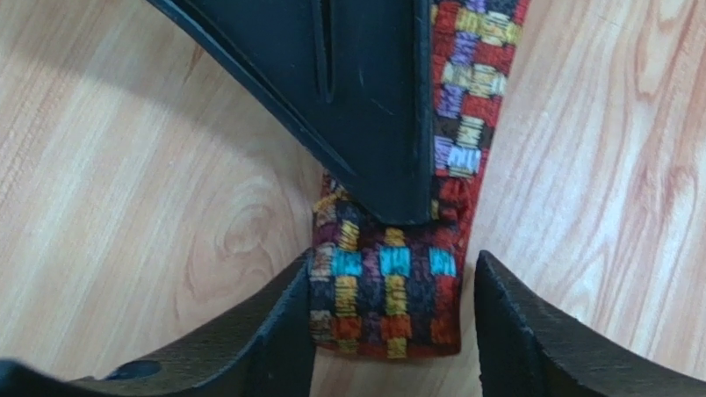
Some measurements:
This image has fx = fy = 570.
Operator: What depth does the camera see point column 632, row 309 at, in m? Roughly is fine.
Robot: I'd say 0.15 m.
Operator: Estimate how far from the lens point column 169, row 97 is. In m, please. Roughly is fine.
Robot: The camera is 0.17 m from point column 169, row 97.
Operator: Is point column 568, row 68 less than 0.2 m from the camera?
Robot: Yes.
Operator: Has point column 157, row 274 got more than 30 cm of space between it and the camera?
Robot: No.
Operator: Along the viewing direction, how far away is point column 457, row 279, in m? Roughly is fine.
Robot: Approximately 0.13 m.
